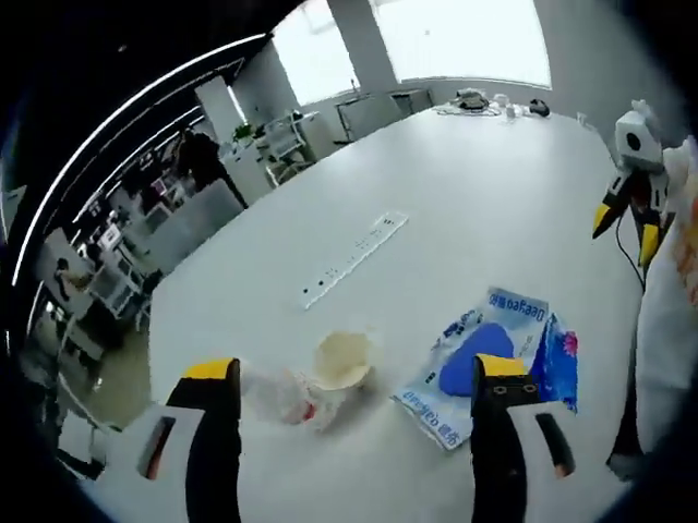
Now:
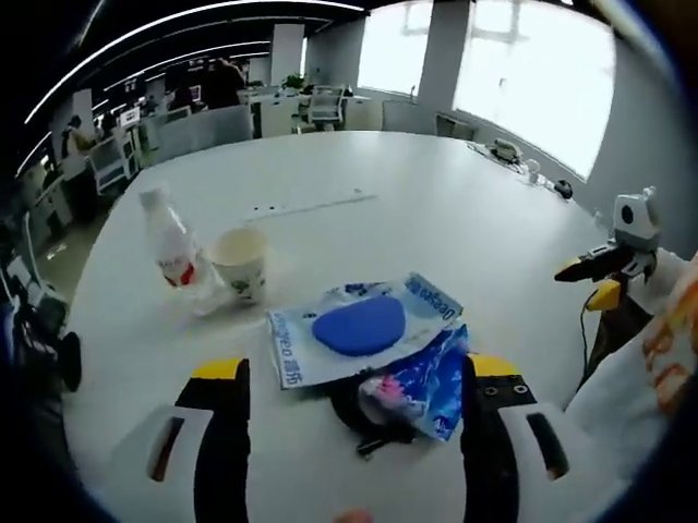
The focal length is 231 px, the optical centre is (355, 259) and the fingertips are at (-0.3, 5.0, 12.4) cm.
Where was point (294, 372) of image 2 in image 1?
[449, 434]
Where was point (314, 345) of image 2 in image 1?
[451, 402]
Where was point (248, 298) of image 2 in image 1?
[360, 390]
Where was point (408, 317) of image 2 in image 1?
[510, 334]
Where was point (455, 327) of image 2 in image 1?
[549, 322]
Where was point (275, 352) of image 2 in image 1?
[427, 428]
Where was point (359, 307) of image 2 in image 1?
[468, 346]
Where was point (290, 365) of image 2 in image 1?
[443, 430]
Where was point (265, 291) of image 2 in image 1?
[376, 376]
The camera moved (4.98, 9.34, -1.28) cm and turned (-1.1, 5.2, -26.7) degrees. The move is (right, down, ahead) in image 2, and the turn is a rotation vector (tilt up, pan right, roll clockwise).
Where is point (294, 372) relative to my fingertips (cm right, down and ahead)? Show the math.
In image 1: (449, 434)
Lens distortion: too large to triangulate
Depth by eye ≈ 19.4 cm
Right of the camera ≈ -5.8 cm
Down from the camera ≈ 10.7 cm
From the fingertips = (right, down, depth) − fingertips = (-5.8, 10.7, 19.4) − (-0.3, 5.0, 12.4) = (-5.5, 5.7, 7.0) cm
Between the fingers? no
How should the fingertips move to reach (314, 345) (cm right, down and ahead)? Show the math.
In image 1: (451, 402)
Lens distortion: too large to triangulate
Depth by eye ≈ 22.8 cm
Right of the camera ≈ -4.3 cm
Down from the camera ≈ 9.1 cm
From the fingertips = (right, down, depth) − fingertips = (-4.3, 9.1, 22.8) − (-0.3, 5.0, 12.4) = (-4.0, 4.1, 10.4) cm
Between the fingers? no
